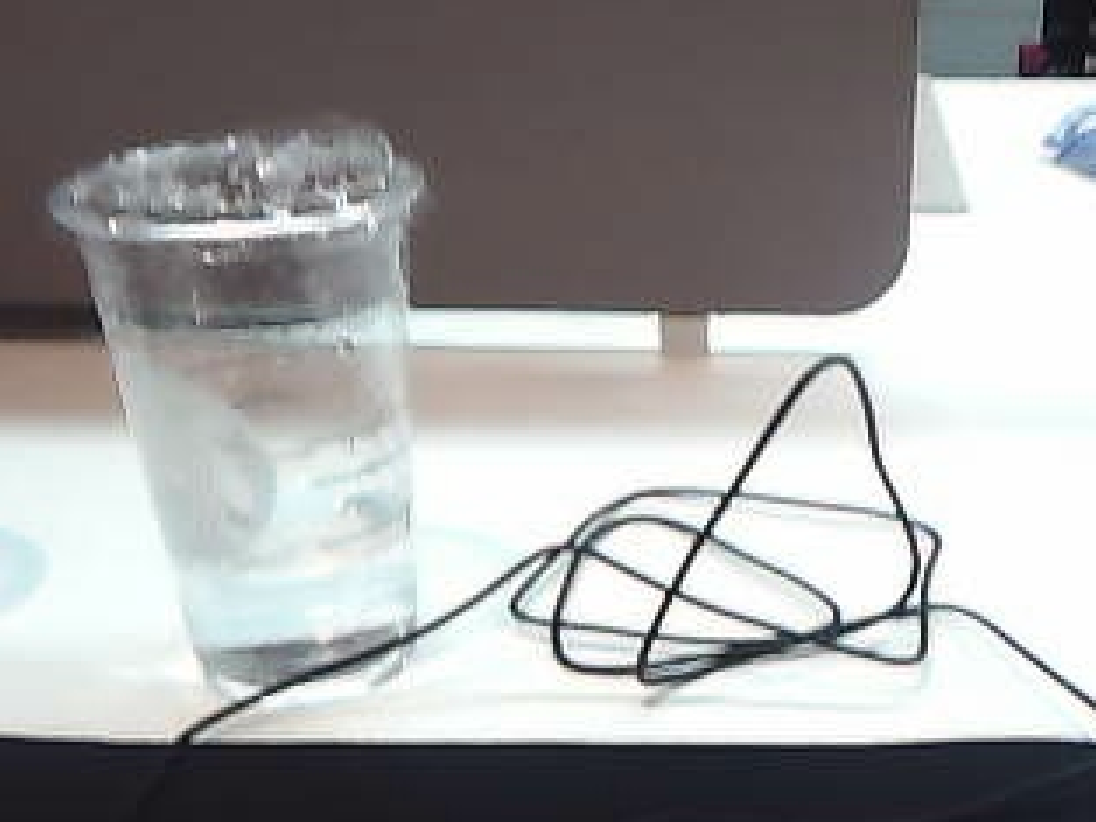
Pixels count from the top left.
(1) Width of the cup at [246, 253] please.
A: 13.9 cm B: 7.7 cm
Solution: B: 7.7 cm
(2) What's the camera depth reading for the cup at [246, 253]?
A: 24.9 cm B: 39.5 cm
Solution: B: 39.5 cm
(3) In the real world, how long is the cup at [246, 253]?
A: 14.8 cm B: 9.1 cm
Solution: A: 14.8 cm
